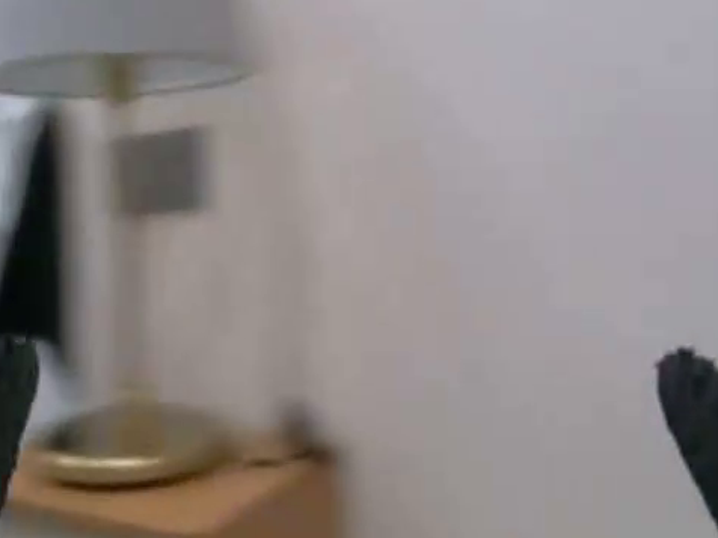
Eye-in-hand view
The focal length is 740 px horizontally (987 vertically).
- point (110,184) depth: 1108 mm.
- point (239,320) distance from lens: 1045 mm.
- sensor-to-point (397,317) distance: 950 mm.
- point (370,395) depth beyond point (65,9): 231 mm.
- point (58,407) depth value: 1105 mm.
